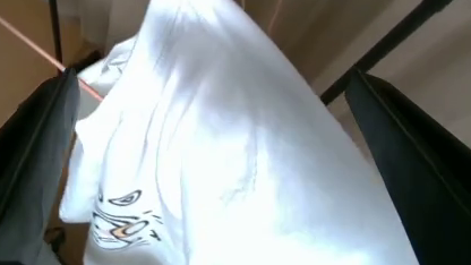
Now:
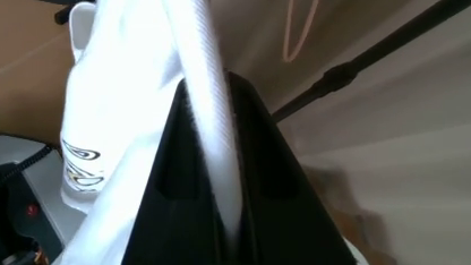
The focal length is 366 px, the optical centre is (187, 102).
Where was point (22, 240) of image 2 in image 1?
out of view
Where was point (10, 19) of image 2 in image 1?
out of view
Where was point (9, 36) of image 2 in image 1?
out of view
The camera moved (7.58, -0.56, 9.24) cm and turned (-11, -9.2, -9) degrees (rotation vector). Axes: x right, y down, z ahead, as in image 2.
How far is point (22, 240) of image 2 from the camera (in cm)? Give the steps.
In image 1: out of view, so can't triangulate
Depth by eye ~ 100.4 cm
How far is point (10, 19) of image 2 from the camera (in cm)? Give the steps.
In image 1: out of view, so can't triangulate
Depth by eye ~ 132.8 cm
